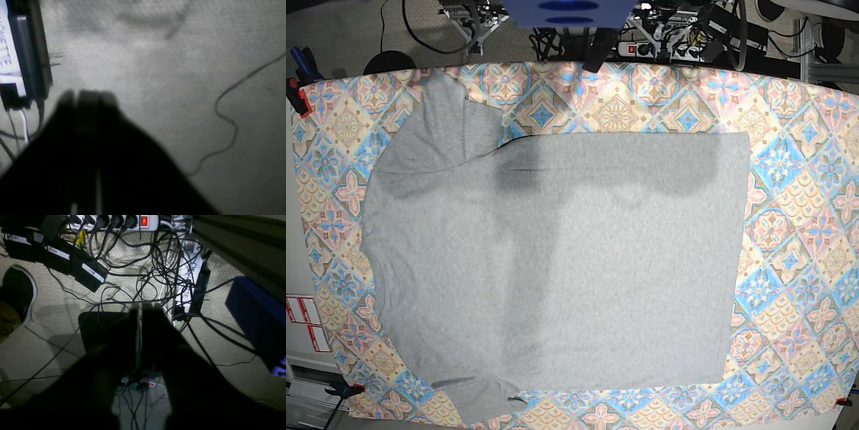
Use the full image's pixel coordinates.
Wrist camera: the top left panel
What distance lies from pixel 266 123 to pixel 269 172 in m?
0.188

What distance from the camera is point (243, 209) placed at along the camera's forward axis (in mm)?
1080

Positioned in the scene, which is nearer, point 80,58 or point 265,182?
point 80,58

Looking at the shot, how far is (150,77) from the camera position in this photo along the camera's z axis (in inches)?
30.41

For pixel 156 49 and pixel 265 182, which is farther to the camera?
pixel 265 182

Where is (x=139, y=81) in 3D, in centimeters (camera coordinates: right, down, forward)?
(-1.1, -6.0, 77.5)

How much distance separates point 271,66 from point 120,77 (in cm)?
35.7

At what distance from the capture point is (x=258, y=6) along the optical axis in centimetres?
72.6

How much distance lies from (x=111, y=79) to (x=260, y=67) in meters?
0.354

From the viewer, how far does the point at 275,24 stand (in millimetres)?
753

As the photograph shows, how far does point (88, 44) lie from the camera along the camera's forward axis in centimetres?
70.2

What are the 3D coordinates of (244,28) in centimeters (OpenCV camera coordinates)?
(21.5, -16.9, 74.7)

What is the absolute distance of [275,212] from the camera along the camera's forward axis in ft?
3.637

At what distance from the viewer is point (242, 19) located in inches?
28.98

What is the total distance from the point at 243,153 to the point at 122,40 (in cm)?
49.1

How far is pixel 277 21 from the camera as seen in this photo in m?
0.751
